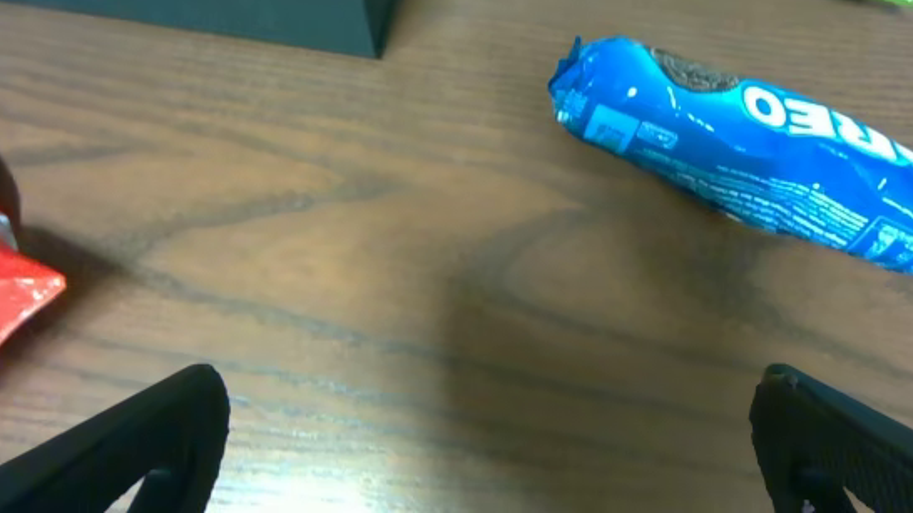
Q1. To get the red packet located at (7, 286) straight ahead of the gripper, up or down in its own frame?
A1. down

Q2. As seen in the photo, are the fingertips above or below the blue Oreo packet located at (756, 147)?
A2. below

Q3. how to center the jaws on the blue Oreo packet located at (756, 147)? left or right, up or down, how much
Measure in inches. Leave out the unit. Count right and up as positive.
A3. [+3.7, +0.5]

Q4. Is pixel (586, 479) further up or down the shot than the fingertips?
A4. down

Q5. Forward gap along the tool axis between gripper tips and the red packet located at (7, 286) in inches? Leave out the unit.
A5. 2.9

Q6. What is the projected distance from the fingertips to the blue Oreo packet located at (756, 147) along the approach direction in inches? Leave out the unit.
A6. 4.4

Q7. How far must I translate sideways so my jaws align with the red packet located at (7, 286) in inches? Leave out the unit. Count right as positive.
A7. -6.0

